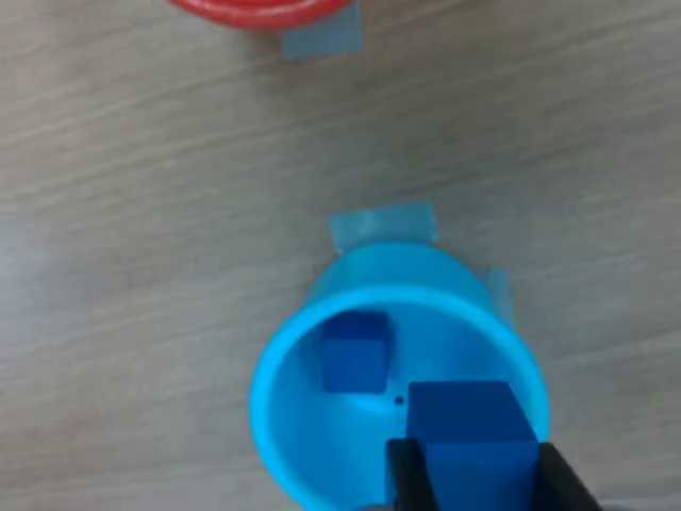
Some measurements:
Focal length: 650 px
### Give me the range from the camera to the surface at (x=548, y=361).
287 millimeters

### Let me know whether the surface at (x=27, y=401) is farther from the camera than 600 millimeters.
no

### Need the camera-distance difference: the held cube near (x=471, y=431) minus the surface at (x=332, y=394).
-141 millimeters

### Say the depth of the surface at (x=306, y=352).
267 millimeters

